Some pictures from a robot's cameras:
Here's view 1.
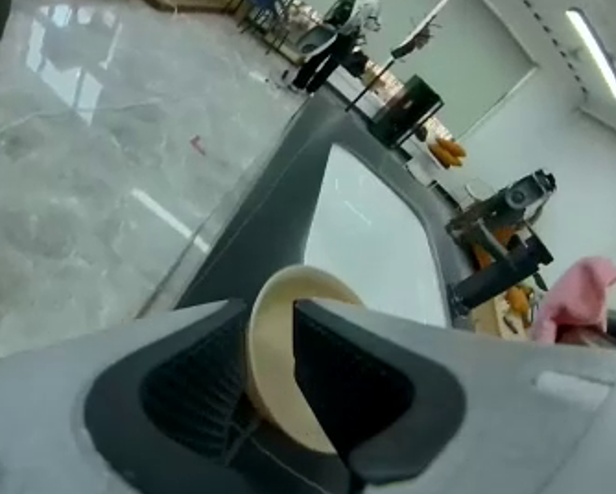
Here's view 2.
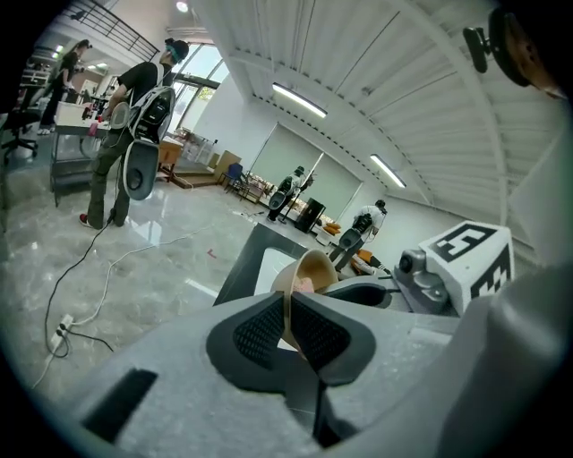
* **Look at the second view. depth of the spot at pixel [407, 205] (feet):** 10.7
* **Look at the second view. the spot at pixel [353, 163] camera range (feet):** 13.0
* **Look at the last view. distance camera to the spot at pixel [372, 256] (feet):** 11.3
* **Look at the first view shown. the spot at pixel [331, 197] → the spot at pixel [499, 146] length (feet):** 15.5
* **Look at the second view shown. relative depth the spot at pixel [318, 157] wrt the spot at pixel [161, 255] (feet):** 10.0
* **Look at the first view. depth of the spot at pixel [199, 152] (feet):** 4.3
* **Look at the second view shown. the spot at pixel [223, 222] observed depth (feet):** 6.7
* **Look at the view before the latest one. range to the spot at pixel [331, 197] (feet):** 1.4
